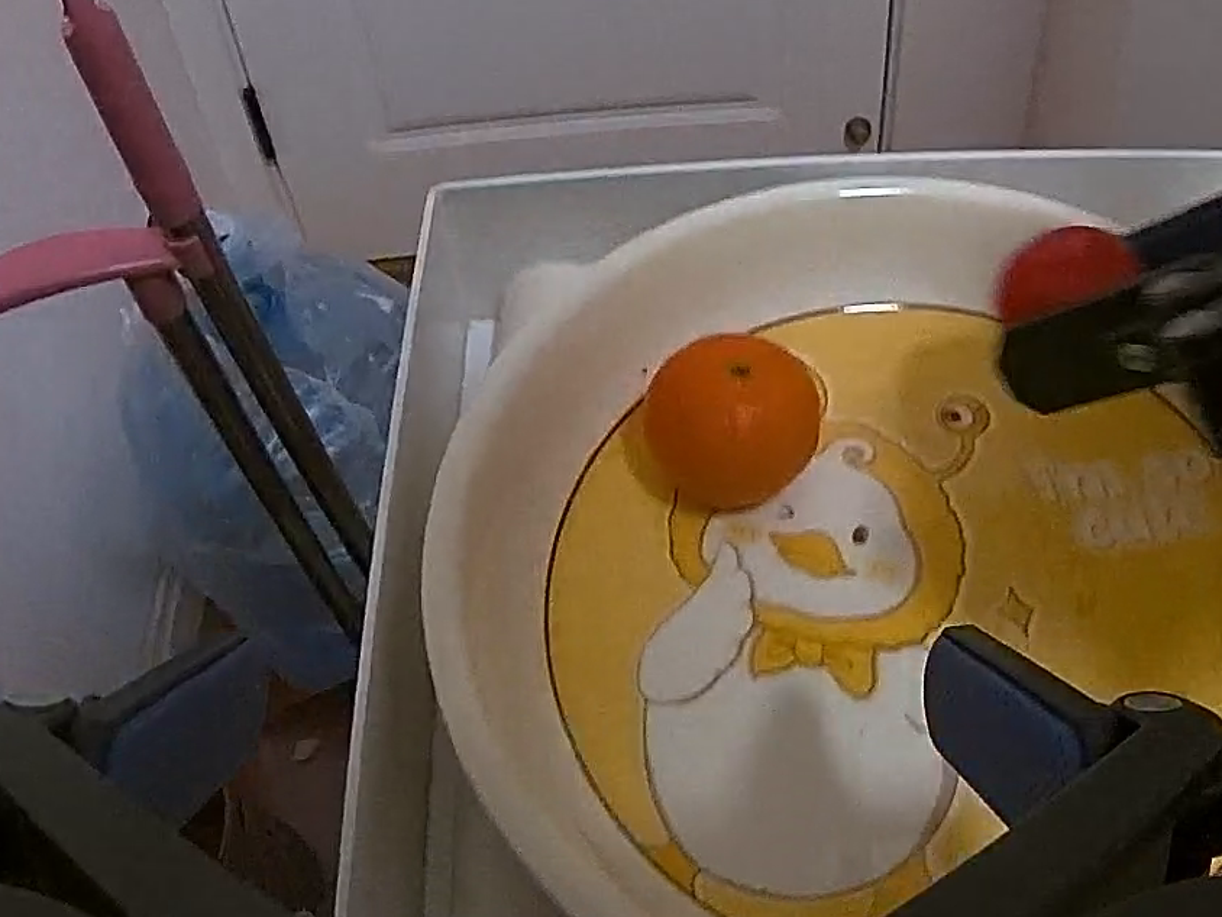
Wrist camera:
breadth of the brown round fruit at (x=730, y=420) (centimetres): 4
